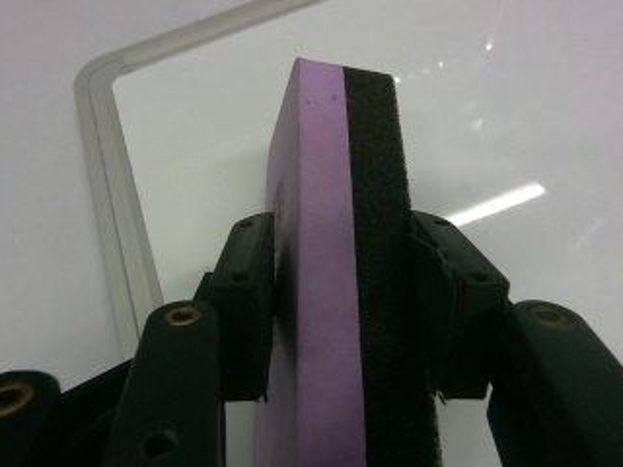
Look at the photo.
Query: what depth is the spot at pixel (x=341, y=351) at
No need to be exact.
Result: 8 cm.
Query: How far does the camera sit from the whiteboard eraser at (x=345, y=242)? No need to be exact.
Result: It's about 9 cm away.
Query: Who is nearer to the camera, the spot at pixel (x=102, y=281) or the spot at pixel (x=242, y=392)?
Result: the spot at pixel (x=242, y=392)
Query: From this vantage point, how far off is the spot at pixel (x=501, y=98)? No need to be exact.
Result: Roughly 17 cm from the viewpoint.
